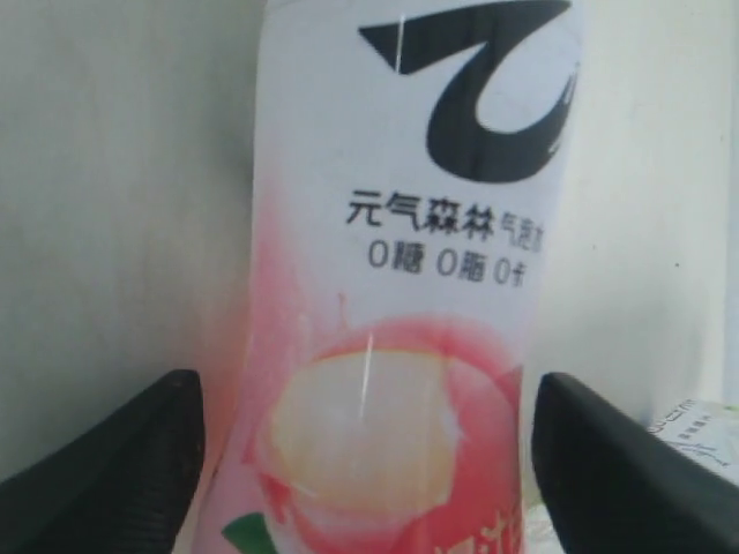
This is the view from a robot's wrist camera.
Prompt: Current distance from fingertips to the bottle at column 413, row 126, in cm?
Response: About 6.2 cm from the bottle at column 413, row 126.

